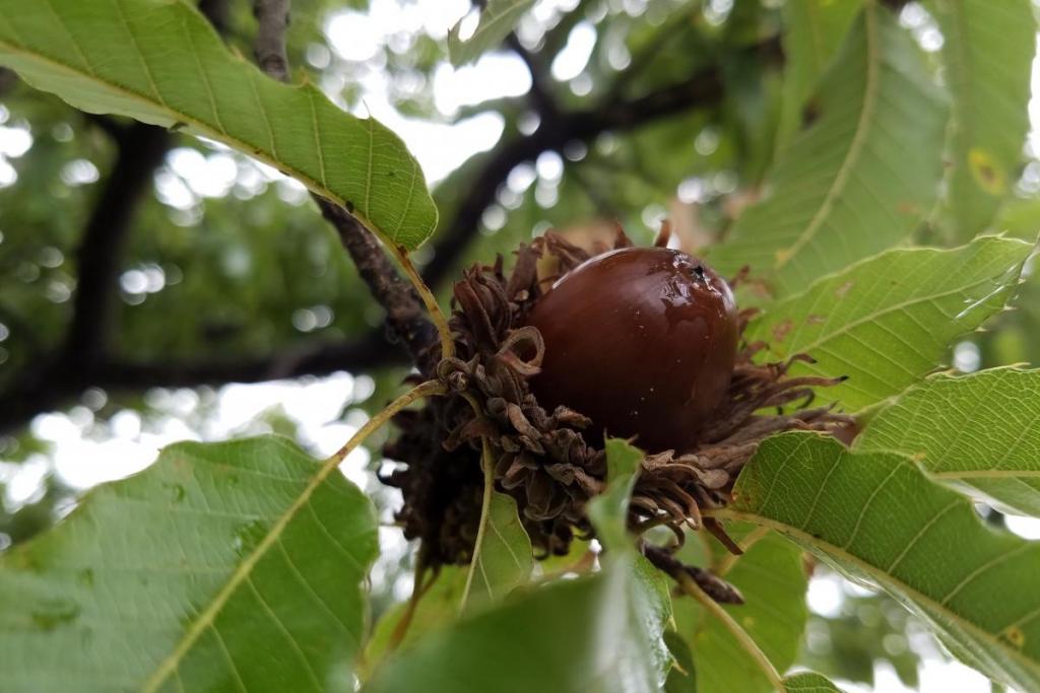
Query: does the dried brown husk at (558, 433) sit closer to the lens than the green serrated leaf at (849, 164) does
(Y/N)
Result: Y.
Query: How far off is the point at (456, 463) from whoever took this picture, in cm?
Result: 13.7 cm.
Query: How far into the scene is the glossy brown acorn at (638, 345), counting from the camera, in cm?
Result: It's roughly 12.8 cm from the lens.
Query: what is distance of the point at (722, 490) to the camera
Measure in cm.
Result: About 12.8 cm.
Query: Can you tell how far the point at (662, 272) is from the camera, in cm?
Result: Depth: 13.1 cm.
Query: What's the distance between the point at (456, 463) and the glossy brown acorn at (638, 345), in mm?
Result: About 23 mm apart.
